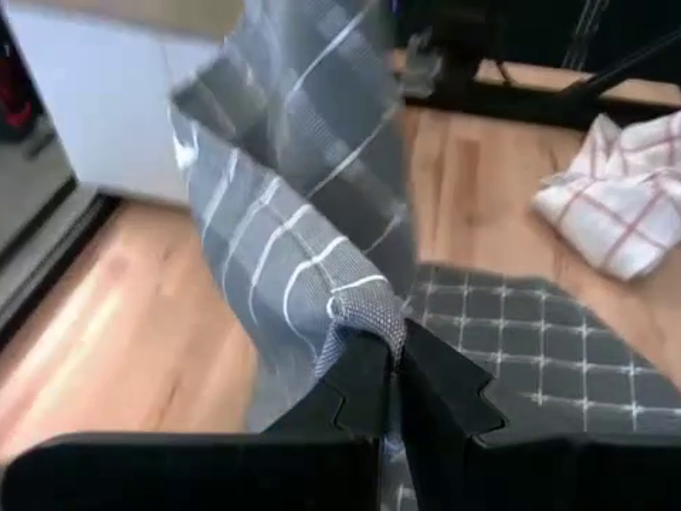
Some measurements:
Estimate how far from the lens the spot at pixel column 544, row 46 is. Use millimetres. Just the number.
1236
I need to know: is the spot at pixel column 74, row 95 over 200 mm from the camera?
Yes.
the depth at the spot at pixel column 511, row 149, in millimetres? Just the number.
617
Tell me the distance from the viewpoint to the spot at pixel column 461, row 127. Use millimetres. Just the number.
652
